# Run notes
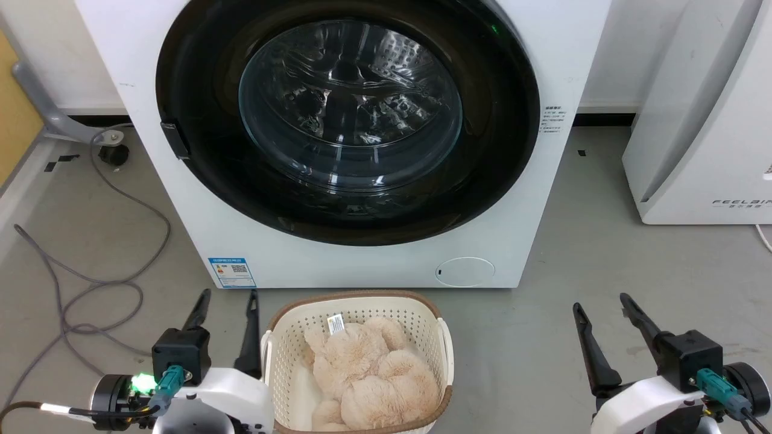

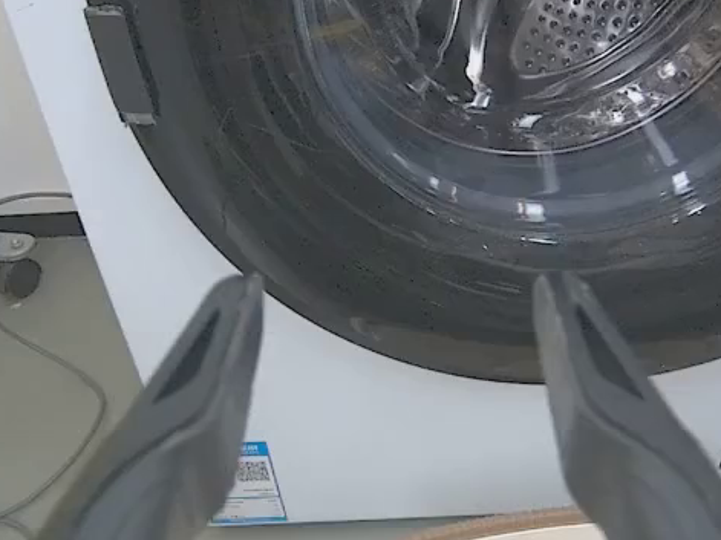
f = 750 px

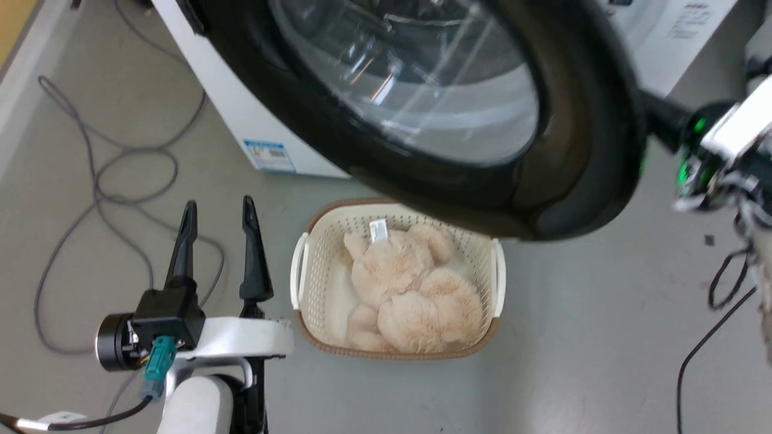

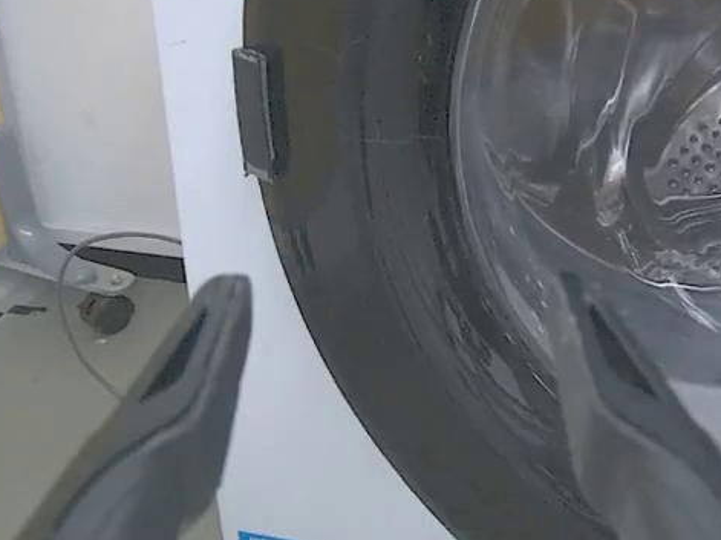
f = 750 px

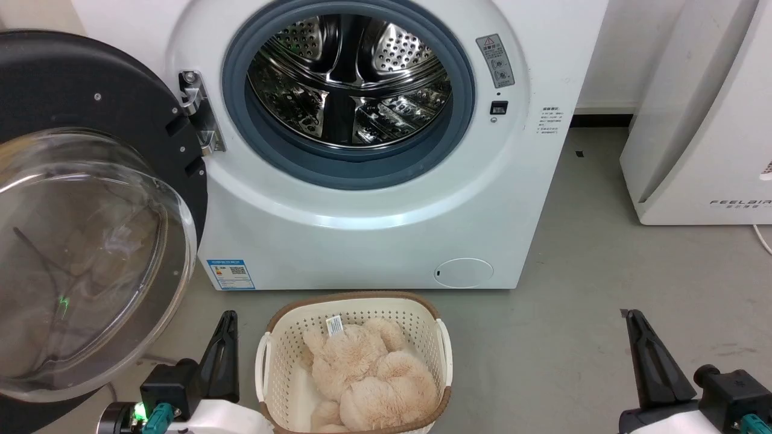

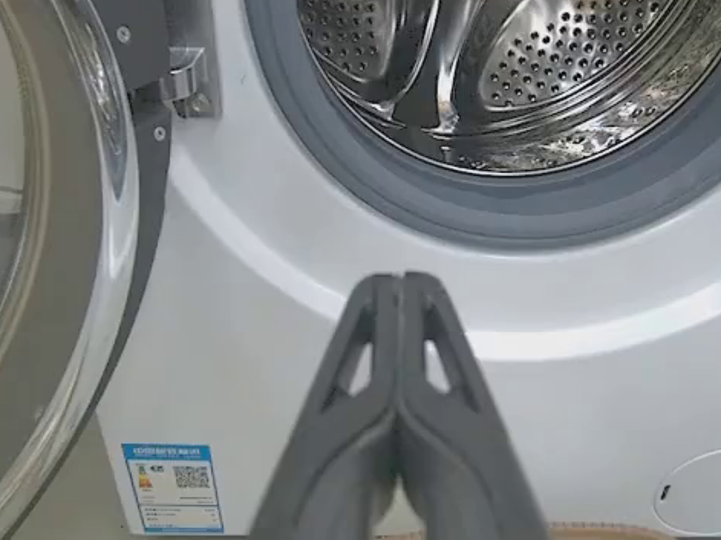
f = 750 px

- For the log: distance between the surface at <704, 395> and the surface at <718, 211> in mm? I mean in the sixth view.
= 147
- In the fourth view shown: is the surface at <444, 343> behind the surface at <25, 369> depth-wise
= Nope.
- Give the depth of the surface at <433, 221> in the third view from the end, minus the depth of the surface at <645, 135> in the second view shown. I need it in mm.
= -86
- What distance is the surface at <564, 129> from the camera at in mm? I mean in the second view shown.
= 466
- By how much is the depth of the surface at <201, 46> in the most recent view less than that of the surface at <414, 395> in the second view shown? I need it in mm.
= 130
